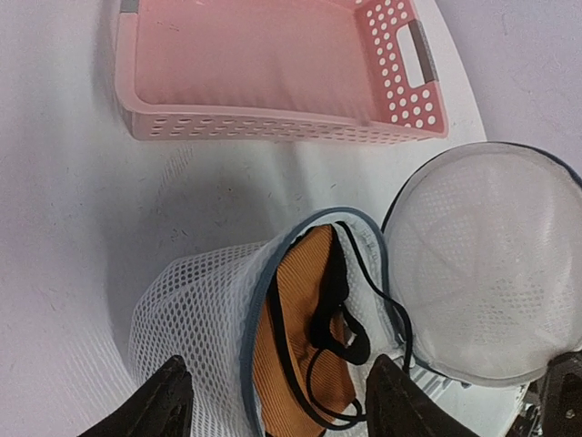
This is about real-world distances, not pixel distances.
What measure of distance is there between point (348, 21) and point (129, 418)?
1.375 feet

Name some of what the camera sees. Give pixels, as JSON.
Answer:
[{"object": "bra", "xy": [296, 337]}]

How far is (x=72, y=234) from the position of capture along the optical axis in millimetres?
185

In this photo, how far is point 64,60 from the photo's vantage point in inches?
7.17

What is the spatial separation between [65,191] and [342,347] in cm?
21.6

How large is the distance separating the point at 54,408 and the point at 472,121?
27.36 inches

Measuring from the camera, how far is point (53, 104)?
179 millimetres

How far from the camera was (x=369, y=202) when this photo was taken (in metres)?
0.33

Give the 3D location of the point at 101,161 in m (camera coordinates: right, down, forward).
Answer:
(-0.133, -0.038, 0.199)

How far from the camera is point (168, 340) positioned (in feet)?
0.45

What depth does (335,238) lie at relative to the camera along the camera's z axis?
18.1cm

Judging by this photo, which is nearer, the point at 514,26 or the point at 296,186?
the point at 296,186

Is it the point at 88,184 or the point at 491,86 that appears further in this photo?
the point at 491,86

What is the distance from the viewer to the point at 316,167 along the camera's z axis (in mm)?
292

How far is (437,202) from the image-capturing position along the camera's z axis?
172mm

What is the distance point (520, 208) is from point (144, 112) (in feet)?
0.68

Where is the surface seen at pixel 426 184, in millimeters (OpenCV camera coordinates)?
(88, -18, 177)
